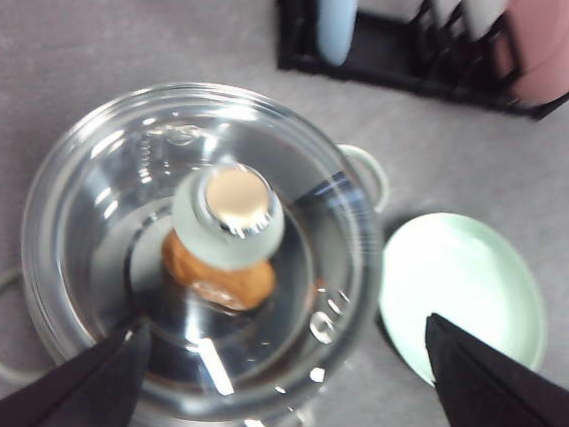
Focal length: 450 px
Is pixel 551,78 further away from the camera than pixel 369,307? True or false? True
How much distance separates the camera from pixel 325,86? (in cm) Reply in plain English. Maybe 58.6 centimetres.
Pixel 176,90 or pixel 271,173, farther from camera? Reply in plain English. I'd go with pixel 271,173.
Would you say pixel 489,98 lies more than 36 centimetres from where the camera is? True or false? True
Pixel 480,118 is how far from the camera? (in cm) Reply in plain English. I'd say 64.6 centimetres.
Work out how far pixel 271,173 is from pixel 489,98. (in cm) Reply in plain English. About 38.8 centimetres.
